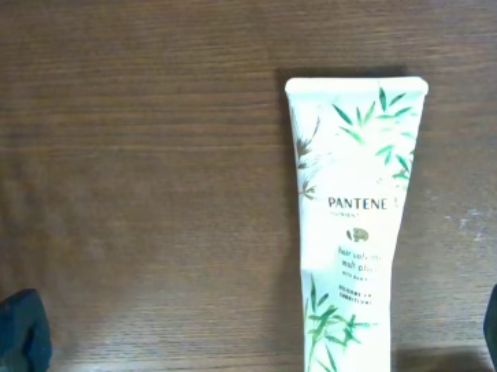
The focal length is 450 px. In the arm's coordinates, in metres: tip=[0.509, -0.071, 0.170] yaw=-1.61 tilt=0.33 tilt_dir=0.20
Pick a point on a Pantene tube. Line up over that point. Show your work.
Pantene tube: at (355, 114)
Where the gripper would land: (291, 170)
Offset right in the picture ~ 0.035 m
Offset up in the picture ~ 0.035 m
Picture right, in the arm's axes = (cos(yaw), sin(yaw)) = (cos(-1.61), sin(-1.61)) = (-0.039, -0.999)
Picture up, in the arm's axes = (-sin(yaw), cos(yaw)) = (0.999, -0.039)
Move = offset right * picture right + offset up * picture up = 0.035 * (-0.039, -0.999) + 0.035 * (0.999, -0.039) = (0.034, -0.036) m
Target = tip + move = (0.509, -0.071) + (0.034, -0.036) = (0.543, -0.107) m
Length of the move = sqrt(0.034**2 + (-0.036)**2) = 0.050 m
Lined up to begin with (within 0.02 m)? 0.050 >= 0.02, so no
